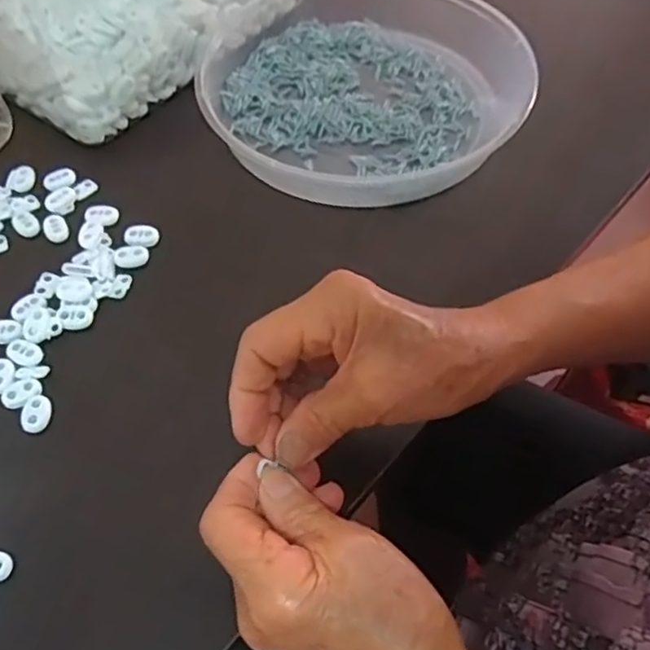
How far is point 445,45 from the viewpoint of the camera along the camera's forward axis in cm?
55.8

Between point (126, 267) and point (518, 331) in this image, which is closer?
point (518, 331)

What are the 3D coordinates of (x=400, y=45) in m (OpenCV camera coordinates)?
(0.058, -0.222, 0.558)

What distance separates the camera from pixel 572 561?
35.6 cm

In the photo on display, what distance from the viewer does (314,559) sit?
0.762ft

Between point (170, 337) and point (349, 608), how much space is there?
0.237 meters

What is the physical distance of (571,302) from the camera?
0.962ft

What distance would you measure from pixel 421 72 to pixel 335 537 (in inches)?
16.26

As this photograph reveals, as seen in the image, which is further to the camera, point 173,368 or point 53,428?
point 173,368

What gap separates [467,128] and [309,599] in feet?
1.257

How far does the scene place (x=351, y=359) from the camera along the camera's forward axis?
0.871 ft

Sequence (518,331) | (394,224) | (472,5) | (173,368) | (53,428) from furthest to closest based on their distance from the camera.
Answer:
(472,5)
(394,224)
(173,368)
(53,428)
(518,331)

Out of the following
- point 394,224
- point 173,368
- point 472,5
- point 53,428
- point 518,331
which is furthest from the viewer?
point 472,5

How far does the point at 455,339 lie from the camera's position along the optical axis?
0.879 ft

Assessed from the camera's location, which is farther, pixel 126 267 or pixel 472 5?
pixel 472 5

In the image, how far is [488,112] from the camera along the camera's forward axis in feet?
1.676

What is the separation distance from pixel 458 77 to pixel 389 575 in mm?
420

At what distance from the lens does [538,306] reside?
0.292 meters

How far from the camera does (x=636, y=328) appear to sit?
0.308 meters

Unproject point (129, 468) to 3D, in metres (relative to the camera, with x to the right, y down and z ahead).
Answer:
(-0.119, 0.088, 0.374)

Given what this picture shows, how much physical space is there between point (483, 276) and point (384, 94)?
0.174 metres

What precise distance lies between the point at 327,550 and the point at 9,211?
13.61 inches

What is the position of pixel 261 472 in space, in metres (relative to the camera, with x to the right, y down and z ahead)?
(-0.028, 0.065, 0.274)
